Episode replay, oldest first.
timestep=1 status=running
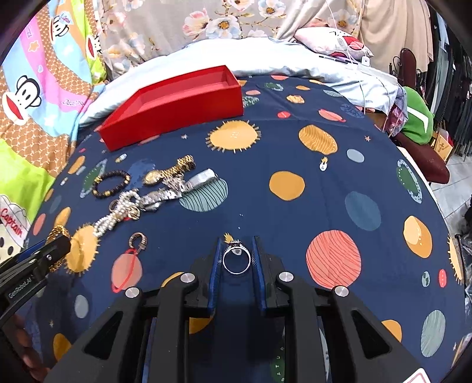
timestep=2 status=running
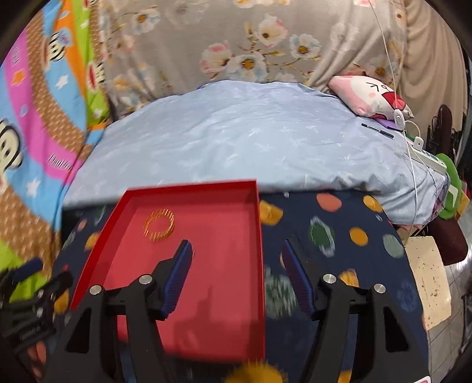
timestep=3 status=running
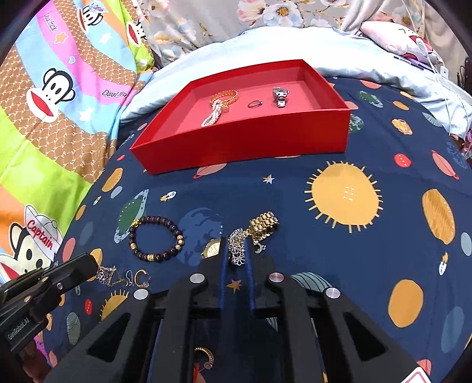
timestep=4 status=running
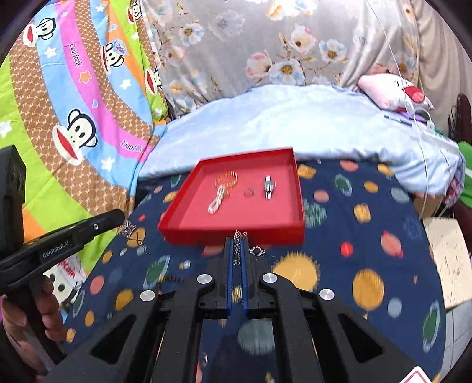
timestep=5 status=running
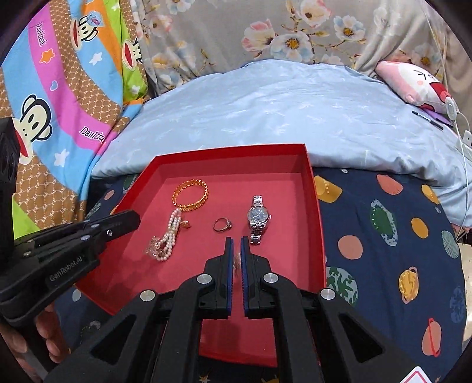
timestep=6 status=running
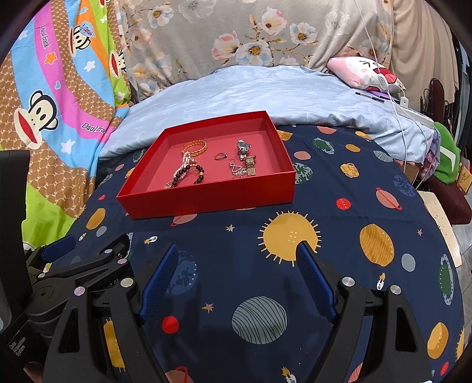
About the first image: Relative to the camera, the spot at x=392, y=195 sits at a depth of 143 mm.
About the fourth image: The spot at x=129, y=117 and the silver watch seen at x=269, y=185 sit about 725 mm from each other.
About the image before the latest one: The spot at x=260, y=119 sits 340 mm from the camera.
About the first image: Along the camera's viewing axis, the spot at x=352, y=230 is 130 mm out.
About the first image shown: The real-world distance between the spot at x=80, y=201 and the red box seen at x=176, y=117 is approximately 194 mm.
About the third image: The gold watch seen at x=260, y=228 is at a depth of 130 mm.
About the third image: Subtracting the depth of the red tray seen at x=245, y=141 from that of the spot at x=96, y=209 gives 65 mm.
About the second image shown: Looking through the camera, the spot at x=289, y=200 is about 302 mm away.
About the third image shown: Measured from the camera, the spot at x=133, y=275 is 145 mm away.
